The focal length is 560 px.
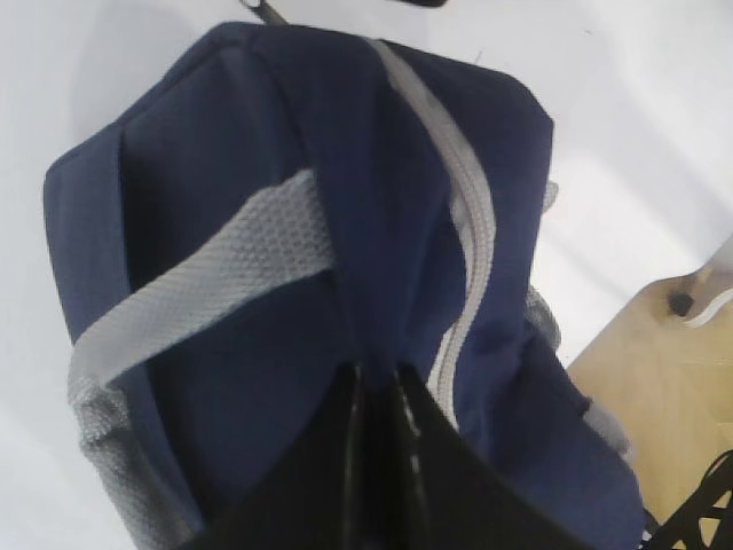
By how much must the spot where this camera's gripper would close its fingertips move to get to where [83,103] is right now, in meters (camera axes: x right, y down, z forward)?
(-0.165, -0.119, 0.205)

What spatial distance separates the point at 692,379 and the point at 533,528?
1470 mm

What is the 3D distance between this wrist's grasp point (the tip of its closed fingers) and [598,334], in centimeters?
34.0

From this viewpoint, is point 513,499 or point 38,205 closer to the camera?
point 513,499

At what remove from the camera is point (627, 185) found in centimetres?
42.9

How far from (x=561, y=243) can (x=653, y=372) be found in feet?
3.469

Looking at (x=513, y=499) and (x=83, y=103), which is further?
(x=83, y=103)

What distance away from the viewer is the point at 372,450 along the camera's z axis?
0.101 metres

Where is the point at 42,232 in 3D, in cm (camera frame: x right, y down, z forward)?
(-18.1, -1.4, 31.7)

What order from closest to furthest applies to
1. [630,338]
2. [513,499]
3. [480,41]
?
1. [513,499]
2. [480,41]
3. [630,338]

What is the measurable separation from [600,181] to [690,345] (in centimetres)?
109.4

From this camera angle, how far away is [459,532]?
0.063 m

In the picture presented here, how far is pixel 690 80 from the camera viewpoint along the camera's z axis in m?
0.452

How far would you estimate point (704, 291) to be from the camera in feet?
4.128

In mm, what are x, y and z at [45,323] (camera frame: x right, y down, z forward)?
(-178, 37, 315)

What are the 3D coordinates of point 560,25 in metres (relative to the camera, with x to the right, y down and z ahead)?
(0.144, -0.171, 0.422)

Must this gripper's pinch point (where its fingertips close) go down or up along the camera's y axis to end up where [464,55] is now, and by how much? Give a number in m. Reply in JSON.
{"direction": "up", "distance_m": 0.173}

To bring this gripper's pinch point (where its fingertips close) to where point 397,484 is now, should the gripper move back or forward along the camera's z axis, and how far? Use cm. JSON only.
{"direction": "back", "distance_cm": 3.4}

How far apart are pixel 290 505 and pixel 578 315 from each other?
0.377m

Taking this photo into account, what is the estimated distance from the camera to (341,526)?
0.211 ft

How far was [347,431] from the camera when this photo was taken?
0.289 ft

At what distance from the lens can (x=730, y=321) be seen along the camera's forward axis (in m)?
1.346

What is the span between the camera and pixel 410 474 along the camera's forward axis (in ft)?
0.253

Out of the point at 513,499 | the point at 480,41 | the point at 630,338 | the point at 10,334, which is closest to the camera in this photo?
the point at 513,499

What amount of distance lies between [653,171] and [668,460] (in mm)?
1106

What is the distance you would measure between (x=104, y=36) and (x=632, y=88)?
1.217ft

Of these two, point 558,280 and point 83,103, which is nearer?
point 83,103
